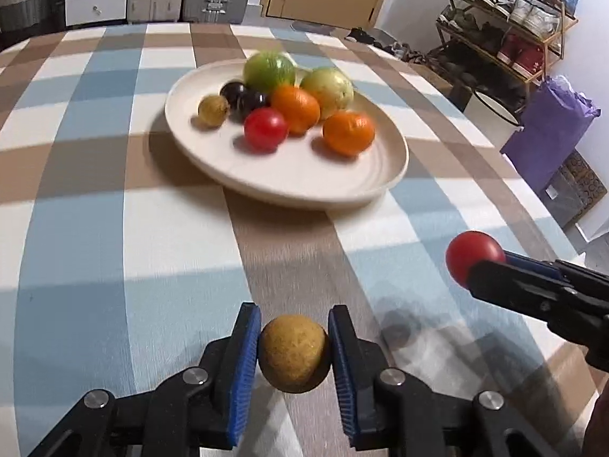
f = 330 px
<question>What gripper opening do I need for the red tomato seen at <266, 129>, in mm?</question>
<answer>Somewhere near 36 millimetres.</answer>
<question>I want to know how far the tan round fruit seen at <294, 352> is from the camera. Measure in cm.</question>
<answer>10.5 centimetres from the camera.</answer>
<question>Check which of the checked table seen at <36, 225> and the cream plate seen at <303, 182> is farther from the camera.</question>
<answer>The more distant is the cream plate.</answer>
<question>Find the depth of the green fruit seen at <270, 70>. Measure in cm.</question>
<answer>Somewhere near 28.7 centimetres.</answer>
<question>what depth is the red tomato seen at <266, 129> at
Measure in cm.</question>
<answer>Close to 25.0 centimetres.</answer>
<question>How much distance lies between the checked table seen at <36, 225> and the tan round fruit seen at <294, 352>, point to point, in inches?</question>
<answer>Around 7.3 inches, point to point.</answer>
